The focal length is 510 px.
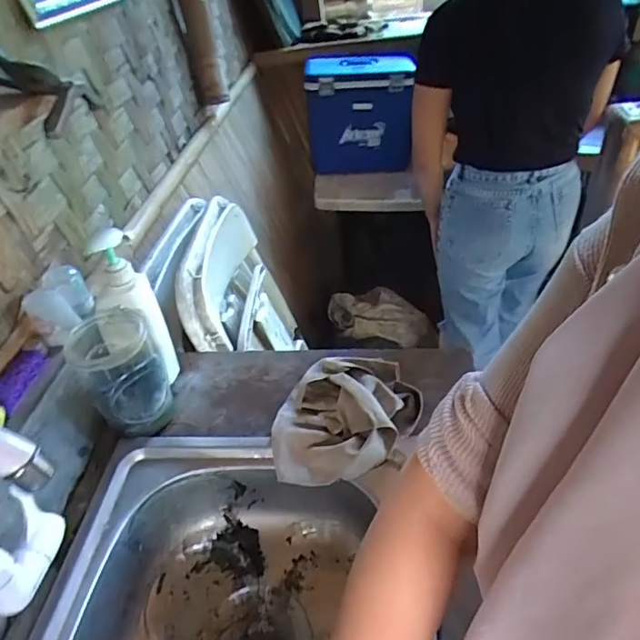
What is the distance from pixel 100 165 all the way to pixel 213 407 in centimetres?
51.3

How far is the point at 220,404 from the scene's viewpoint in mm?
717

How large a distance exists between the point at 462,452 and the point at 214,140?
49.74 inches

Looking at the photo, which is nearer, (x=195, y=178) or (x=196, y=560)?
(x=196, y=560)

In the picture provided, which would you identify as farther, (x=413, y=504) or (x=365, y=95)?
(x=365, y=95)

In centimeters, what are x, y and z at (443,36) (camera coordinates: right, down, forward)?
(23.5, -54.0, 96.5)

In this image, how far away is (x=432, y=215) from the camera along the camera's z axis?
1.30 m

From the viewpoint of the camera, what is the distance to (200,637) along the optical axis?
597 mm

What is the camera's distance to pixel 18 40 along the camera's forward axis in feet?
2.70

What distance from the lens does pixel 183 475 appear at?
639 millimetres

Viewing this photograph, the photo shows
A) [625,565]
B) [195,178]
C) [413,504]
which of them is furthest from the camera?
[195,178]

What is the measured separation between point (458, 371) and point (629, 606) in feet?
1.82

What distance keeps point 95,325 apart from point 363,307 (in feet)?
3.79

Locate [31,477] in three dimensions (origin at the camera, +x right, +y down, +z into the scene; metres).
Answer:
(-0.164, 0.089, 0.287)

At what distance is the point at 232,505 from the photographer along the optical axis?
0.68 metres

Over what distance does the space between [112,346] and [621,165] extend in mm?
1127

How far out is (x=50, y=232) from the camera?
29.76 inches

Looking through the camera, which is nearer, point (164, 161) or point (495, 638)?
point (495, 638)

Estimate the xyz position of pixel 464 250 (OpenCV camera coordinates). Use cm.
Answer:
(33.1, -16.0, 116.2)

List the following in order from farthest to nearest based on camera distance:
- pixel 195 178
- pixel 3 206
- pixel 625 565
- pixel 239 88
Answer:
pixel 239 88 → pixel 195 178 → pixel 3 206 → pixel 625 565

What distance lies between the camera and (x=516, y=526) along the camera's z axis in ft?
0.79

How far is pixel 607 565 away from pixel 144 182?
1.05 meters

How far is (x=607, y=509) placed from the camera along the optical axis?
0.18 metres
